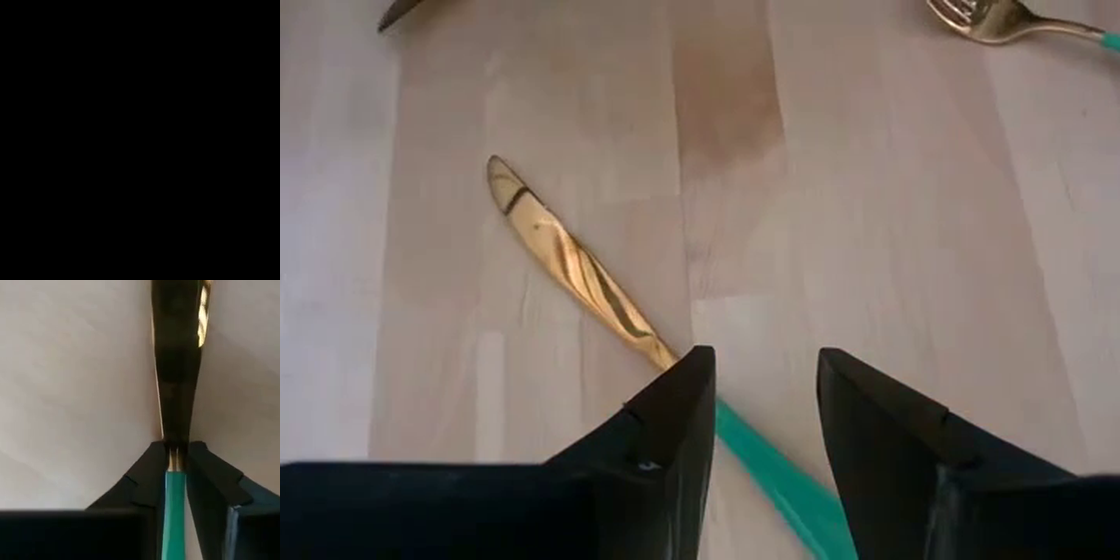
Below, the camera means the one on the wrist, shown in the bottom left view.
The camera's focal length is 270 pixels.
1. Could you estimate how far the gold-bladed knife at <176, 355> is from the camera, in centimetres?
9.3cm
2. In the image seen by the wrist camera, must the arm shift upward or downward to aim at the gold-bladed knife at <176, 355>?
up
